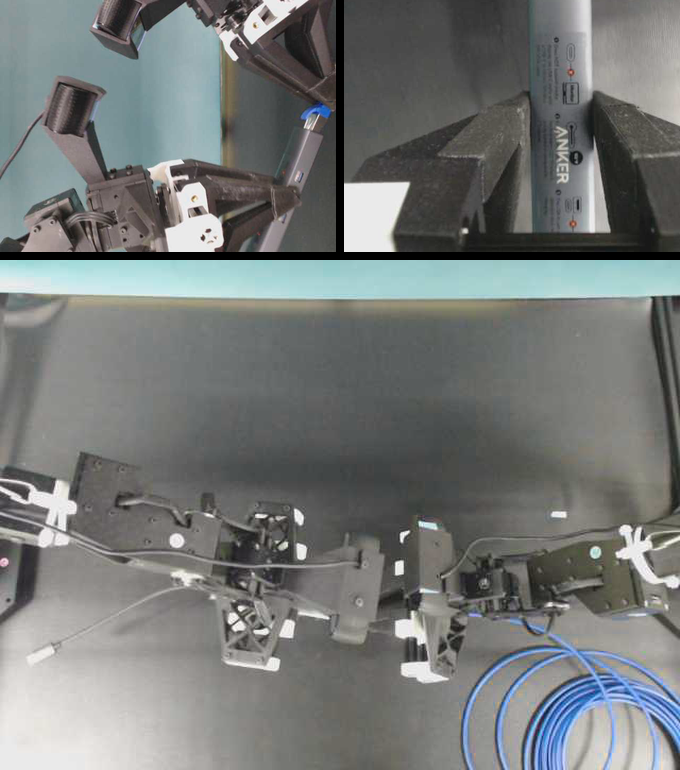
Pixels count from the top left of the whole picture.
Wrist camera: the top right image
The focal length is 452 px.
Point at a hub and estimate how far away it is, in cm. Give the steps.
Pixel: (560, 52)
Edges: (530, 81), (592, 80)
Size in the image = √((592 - 530)² + (81 - 80)²) = 62 px
Real size ≈ 2.1 cm
Distance = focal length × real size / size in the image = 452 × 2.1 / 62 = 15.3 cm
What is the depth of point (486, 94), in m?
0.23
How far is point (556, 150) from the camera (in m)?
0.15
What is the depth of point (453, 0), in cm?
22.7
